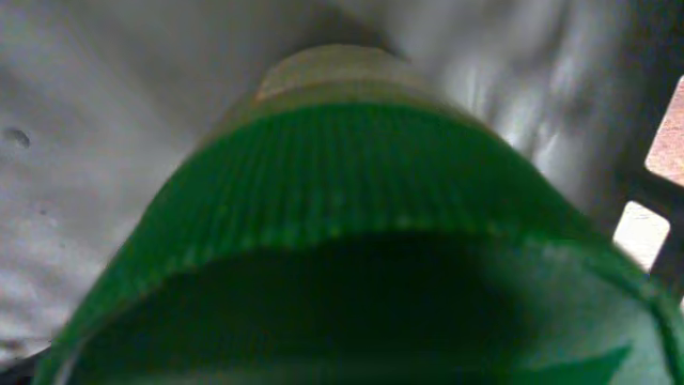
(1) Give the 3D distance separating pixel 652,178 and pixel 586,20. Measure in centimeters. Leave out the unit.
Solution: 4.6
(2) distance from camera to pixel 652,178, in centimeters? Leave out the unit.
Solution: 9.3
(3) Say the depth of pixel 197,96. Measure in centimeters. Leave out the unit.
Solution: 10.1
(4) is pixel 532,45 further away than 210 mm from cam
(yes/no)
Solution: No
